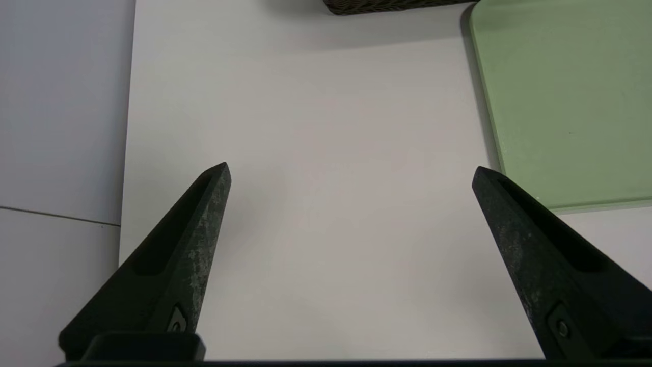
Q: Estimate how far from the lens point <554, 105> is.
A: Close to 0.368 metres.
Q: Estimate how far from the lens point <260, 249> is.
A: Close to 0.348 metres.
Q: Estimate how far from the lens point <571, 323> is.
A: Close to 0.074 metres.
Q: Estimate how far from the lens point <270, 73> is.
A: Close to 0.399 metres.
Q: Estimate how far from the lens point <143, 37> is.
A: Close to 0.422 metres.
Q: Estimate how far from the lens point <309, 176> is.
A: Close to 0.365 metres.
